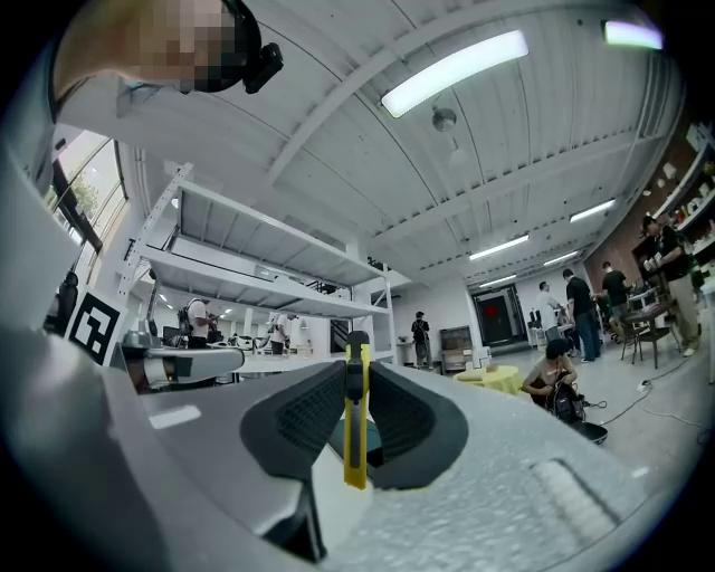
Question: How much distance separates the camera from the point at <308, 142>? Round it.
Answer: 1.34 meters

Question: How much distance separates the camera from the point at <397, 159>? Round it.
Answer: 1.55 meters

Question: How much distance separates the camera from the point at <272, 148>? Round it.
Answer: 1.31 meters

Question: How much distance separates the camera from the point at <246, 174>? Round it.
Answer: 1.47 meters

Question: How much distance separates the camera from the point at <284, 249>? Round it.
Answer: 1.28 meters

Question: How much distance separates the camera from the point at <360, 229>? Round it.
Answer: 2.62 meters

